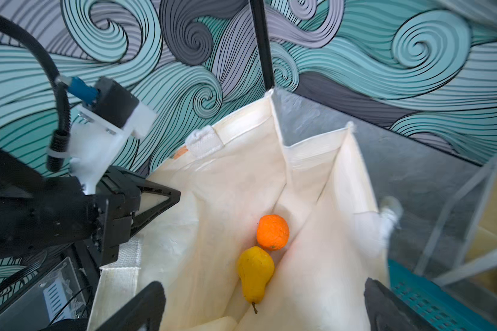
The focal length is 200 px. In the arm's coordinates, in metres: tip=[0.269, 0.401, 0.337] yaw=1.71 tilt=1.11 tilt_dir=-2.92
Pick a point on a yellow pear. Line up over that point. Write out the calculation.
Yellow pear: pixel (254, 273)
Spot straight below the gripper: (288, 321)
Error right in the picture ~ -0.053 m
Error up in the picture ~ 0.066 m
Picture right, in the arm's axes = (cos(yaw), sin(yaw)) = (cos(1.71), sin(1.71)) = (-0.139, 0.990)
Picture up, in the arm's axes = (-sin(yaw), cos(yaw)) = (-0.990, -0.139)
Move = error right * picture right + error up * picture up = -0.053 * (-0.139, 0.990) + 0.066 * (-0.990, -0.139) = (-0.058, -0.062) m
Goal = tip + move = (0.269, 0.401) + (-0.058, -0.062) = (0.211, 0.339) m
Length of the move = sqrt((-0.058)**2 + (-0.062)**2) = 0.085 m
Lined up before moving (within 0.02 m)? 0.085 >= 0.02, so no
